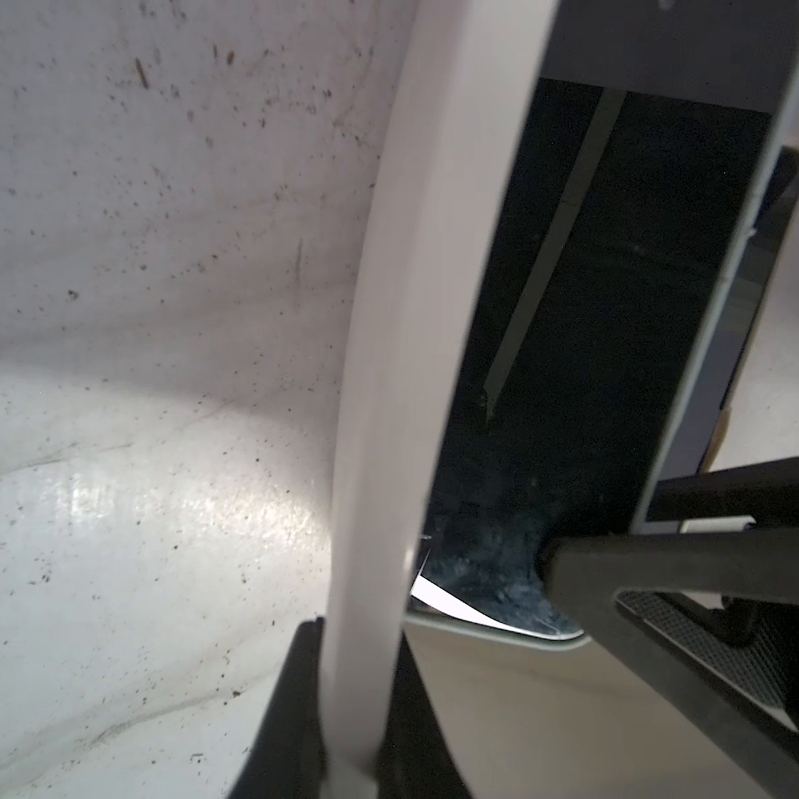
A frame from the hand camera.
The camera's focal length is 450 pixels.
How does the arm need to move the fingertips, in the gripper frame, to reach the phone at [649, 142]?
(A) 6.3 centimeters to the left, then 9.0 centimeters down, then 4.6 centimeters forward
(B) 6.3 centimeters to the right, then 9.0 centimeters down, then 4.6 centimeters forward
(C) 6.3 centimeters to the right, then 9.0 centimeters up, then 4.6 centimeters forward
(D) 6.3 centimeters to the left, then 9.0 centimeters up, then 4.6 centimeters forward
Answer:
(C)
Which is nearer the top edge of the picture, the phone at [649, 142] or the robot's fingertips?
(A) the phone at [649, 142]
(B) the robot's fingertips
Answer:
(A)
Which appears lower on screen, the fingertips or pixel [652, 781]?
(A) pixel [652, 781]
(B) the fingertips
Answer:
(A)
